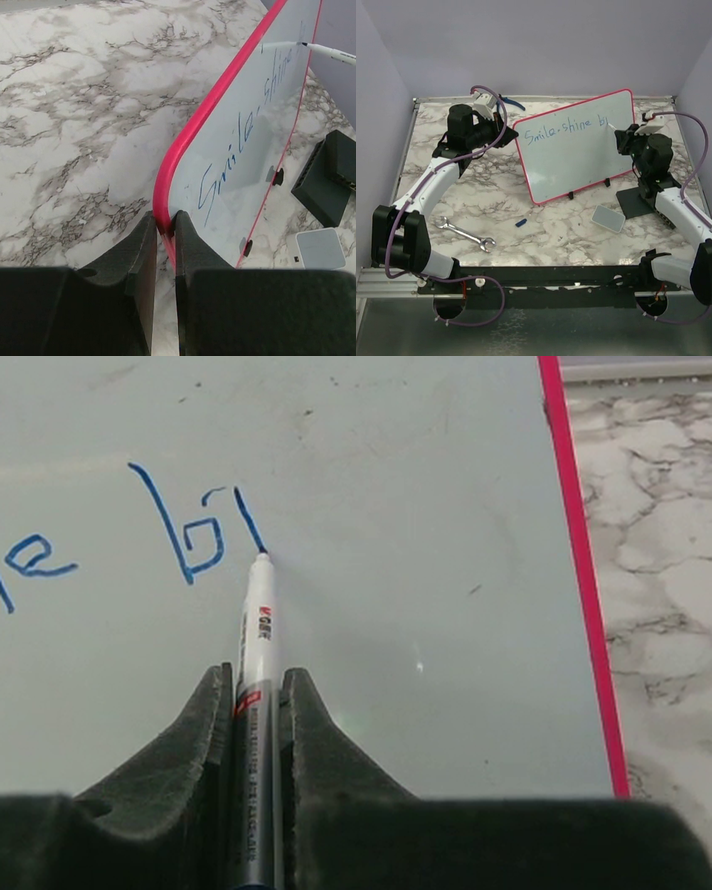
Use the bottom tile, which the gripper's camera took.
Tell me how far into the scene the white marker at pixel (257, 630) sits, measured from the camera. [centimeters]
15.6 cm.
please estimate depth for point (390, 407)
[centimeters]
19.3 cm.
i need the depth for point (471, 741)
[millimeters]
227 mm.
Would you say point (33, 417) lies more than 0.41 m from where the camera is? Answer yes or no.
No.
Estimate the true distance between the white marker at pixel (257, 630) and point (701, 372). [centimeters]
45.6 cm.
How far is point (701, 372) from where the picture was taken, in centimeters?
48.0 cm.
